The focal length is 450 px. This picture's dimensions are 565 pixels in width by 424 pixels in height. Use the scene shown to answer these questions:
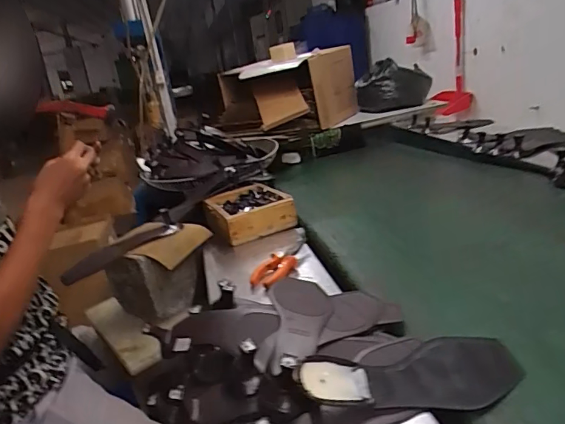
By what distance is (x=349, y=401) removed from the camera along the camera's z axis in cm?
43.4

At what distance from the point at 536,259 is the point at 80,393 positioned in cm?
77.3

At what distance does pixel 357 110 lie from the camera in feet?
6.468

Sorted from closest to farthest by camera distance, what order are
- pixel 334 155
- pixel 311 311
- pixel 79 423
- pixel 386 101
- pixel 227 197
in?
pixel 311 311
pixel 79 423
pixel 227 197
pixel 334 155
pixel 386 101

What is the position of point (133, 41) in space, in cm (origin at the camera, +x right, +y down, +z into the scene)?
(-64.1, -73.4, 190.7)

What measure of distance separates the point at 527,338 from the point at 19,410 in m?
0.724

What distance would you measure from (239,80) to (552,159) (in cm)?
117.5

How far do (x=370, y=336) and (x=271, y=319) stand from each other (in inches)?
4.73

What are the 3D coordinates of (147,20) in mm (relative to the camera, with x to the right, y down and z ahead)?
(-543, -771, 1792)

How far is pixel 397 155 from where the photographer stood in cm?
148.6

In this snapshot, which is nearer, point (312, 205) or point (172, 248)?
point (172, 248)

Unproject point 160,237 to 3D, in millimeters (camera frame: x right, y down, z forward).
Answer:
(-252, 52, 923)

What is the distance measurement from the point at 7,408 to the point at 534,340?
0.746m

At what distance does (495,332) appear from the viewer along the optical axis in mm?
559

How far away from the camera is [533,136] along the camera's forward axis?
47.66 inches

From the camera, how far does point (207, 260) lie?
92.6 cm

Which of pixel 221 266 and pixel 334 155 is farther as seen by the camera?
pixel 334 155

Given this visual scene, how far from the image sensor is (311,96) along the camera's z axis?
71.06 inches

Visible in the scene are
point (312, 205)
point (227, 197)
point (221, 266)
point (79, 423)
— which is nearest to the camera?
point (79, 423)

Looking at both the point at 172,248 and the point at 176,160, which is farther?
the point at 176,160

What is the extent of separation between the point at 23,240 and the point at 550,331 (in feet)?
2.402

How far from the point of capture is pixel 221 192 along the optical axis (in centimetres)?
107.9

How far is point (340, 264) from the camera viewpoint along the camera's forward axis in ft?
2.657
